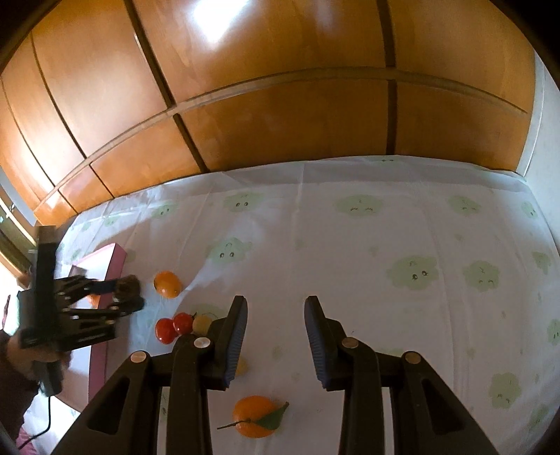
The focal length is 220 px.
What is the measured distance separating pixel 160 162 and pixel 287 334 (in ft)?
1.477

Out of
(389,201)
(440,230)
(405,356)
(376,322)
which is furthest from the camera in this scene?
(389,201)

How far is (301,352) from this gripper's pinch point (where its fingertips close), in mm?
88

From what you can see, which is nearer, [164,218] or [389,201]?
[389,201]

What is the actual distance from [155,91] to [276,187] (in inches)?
11.91

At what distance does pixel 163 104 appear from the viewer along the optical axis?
0.302 m

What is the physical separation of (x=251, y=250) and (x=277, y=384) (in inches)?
6.34

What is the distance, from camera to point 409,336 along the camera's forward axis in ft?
0.540

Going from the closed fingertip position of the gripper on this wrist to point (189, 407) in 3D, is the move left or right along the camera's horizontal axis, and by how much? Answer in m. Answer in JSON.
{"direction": "left", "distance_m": 0.025}

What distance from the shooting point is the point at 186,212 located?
34.9 cm

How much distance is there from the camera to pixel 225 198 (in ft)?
1.129

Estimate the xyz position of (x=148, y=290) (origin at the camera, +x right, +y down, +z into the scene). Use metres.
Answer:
(-0.183, 0.066, 0.266)

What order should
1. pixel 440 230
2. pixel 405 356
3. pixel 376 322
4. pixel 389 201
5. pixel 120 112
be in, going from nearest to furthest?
pixel 405 356
pixel 376 322
pixel 440 230
pixel 389 201
pixel 120 112

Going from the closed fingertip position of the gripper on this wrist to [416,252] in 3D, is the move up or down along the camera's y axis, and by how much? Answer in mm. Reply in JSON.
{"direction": "up", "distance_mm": 28}

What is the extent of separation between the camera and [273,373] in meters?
0.176

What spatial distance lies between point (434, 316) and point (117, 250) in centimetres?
46.2

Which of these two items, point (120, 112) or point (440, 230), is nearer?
point (440, 230)

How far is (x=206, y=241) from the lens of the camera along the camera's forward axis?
11.70 inches

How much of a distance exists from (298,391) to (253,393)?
4.2cm

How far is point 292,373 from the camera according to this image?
173 mm

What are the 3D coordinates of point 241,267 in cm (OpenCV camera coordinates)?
(-4.2, 2.8, 25.8)

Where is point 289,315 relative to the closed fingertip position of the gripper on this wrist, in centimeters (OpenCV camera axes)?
(1.3, 3.6, 8.0)

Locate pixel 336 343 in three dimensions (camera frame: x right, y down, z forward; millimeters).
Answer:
(24, 39, 77)

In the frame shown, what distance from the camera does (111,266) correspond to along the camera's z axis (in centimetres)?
27.8

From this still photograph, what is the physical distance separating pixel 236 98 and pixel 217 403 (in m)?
0.422

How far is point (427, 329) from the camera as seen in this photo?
0.531 ft
